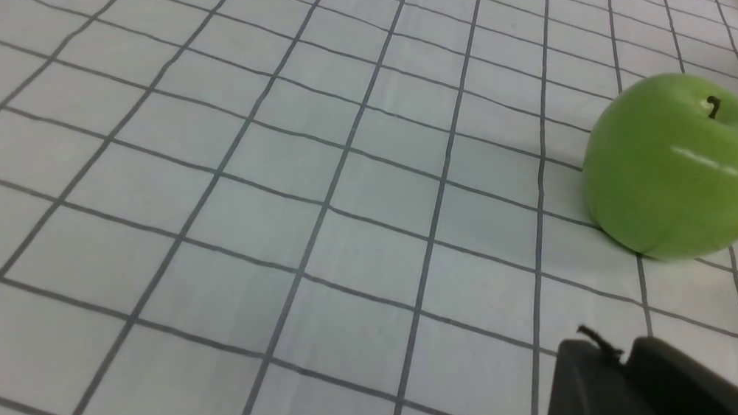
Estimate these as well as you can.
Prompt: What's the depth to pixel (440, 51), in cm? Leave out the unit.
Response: 39.7

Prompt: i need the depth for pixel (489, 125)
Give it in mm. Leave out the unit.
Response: 356

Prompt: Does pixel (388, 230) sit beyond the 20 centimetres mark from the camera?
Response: yes

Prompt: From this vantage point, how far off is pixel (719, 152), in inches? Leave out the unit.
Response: 10.5

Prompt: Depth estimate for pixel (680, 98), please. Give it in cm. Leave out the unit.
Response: 28.0

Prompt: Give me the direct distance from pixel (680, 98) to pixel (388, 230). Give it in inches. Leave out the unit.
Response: 5.2

